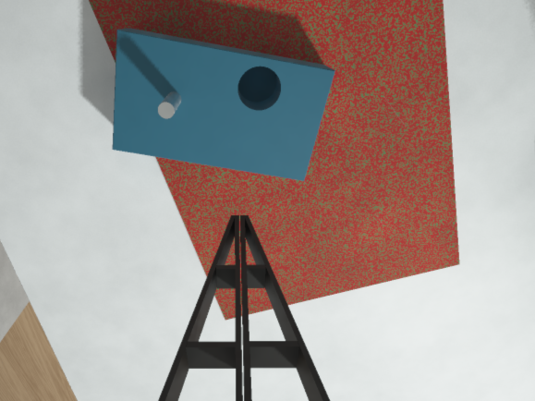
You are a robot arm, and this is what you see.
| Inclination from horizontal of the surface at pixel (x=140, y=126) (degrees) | 0 |
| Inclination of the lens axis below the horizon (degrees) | 62 |
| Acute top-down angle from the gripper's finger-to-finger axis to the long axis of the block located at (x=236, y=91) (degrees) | 11 |
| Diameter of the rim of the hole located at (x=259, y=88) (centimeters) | 3 |
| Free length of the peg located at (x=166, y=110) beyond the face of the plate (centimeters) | 3 |
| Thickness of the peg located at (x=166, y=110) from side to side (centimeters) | 1 |
